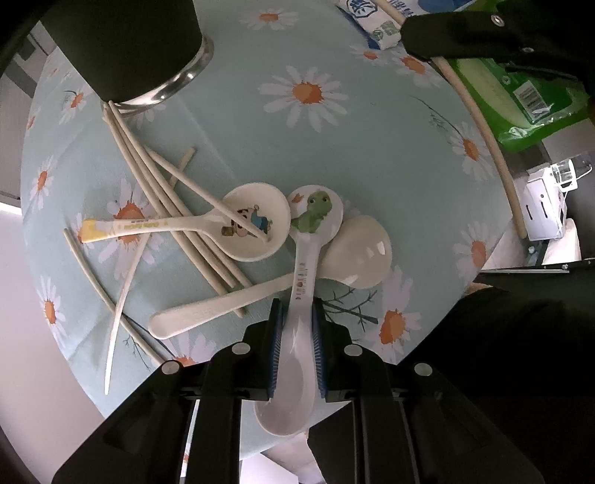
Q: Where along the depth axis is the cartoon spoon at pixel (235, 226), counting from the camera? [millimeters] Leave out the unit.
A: 120
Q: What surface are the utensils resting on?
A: A light blue-green tablecloth with a daisy pattern
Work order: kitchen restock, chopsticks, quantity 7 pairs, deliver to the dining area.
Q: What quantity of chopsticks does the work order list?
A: 7 pairs
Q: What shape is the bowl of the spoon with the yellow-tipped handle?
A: Round and shallow
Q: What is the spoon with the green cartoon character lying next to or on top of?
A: It lies across the handle of the plain white spoon.
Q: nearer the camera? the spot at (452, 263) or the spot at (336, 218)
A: spot at (336, 218)
